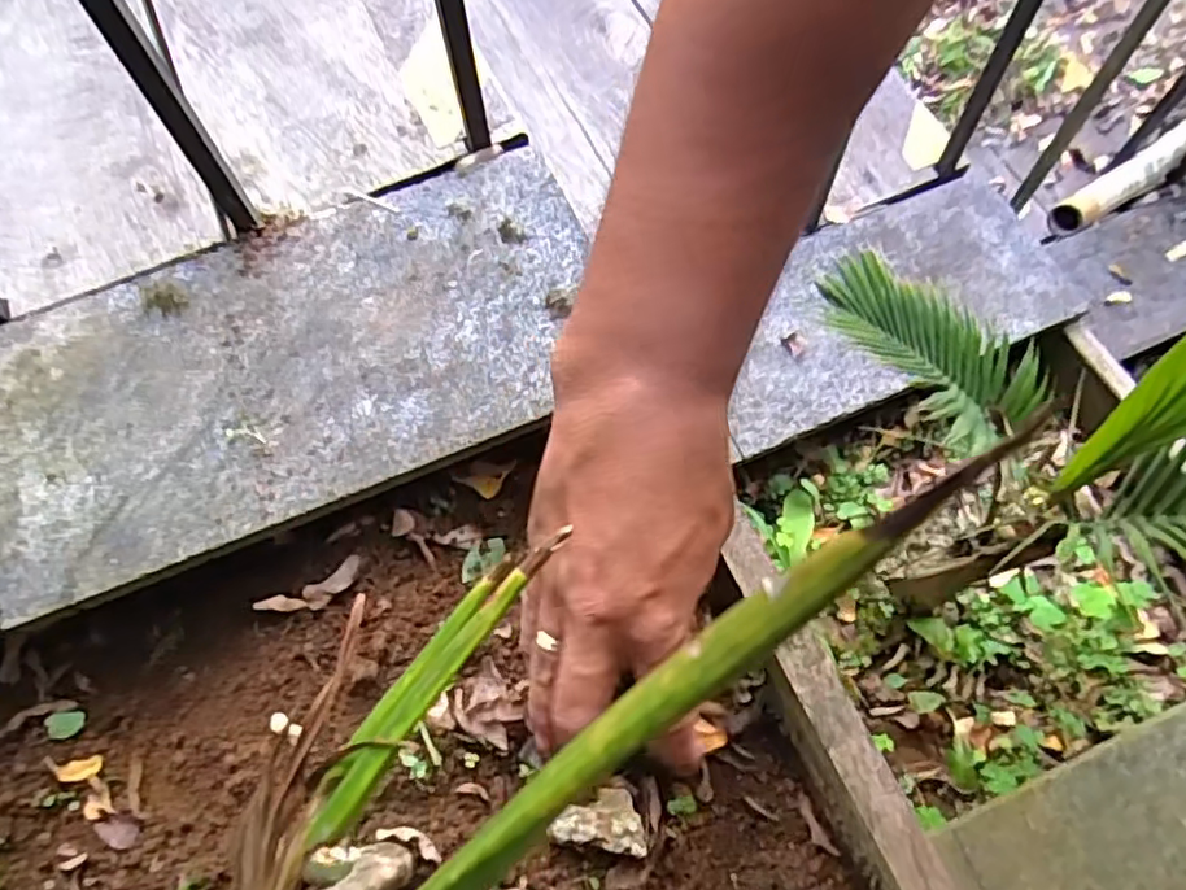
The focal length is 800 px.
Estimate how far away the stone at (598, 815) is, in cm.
35.7
